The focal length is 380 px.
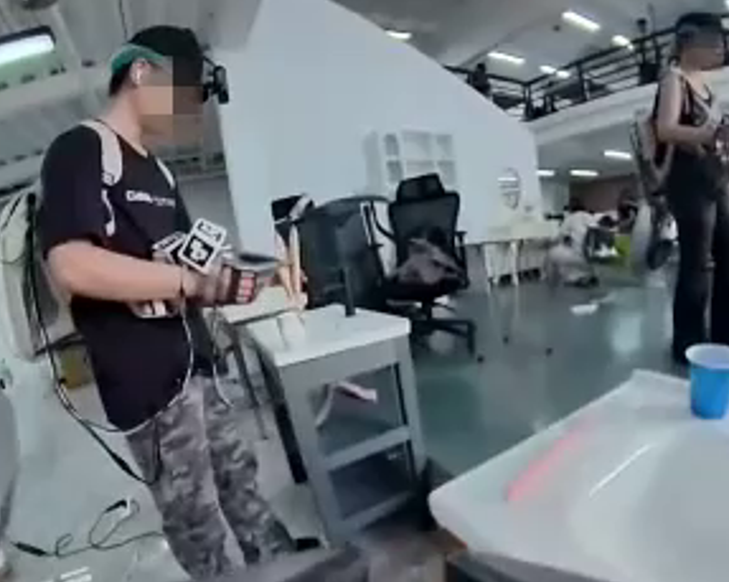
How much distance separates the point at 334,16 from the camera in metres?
3.302

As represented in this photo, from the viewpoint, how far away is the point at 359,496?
4.014 ft

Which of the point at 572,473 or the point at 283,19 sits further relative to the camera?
the point at 283,19

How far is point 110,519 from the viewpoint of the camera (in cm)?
151.8

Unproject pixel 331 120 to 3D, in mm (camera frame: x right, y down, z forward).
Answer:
(-319, -1564, 3470)

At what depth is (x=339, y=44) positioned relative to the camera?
11.095 feet

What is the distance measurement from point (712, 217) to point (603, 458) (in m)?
1.551

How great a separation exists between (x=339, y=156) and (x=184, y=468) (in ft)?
10.740

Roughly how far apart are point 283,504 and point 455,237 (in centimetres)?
187.2

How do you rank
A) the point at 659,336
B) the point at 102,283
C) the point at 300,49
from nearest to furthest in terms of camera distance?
1. the point at 102,283
2. the point at 659,336
3. the point at 300,49

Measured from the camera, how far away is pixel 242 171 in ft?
9.625

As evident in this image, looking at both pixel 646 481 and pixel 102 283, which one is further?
pixel 102 283

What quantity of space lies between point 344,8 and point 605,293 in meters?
3.674

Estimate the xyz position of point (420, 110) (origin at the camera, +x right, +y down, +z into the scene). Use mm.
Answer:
(568, -1974, 4036)

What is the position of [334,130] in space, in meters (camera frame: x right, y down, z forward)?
(-0.295, -1.478, 3.500)

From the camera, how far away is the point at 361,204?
2.667 metres

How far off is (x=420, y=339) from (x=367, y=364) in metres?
1.641

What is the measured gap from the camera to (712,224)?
123.3 cm

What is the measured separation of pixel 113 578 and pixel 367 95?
4.055 meters

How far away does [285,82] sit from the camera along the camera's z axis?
3.127 meters

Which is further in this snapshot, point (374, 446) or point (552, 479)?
point (374, 446)

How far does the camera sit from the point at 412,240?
2609mm

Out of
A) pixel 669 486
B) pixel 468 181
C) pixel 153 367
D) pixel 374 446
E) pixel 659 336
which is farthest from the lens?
pixel 468 181
